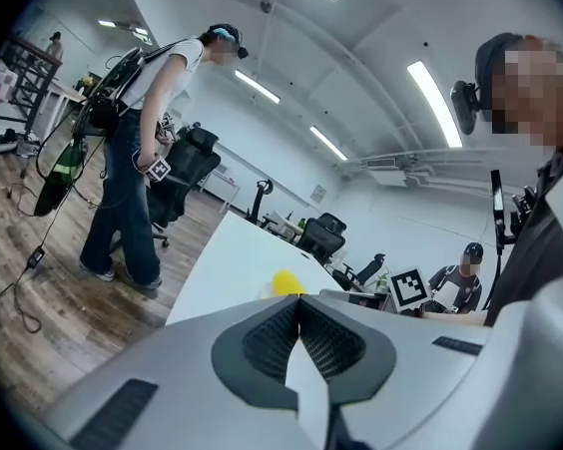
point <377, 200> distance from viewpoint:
3.6 m
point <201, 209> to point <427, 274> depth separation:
1.1 m
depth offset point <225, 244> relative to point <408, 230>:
-2.1 m
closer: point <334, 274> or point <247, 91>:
point <334, 274>
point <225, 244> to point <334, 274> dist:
2.8 m
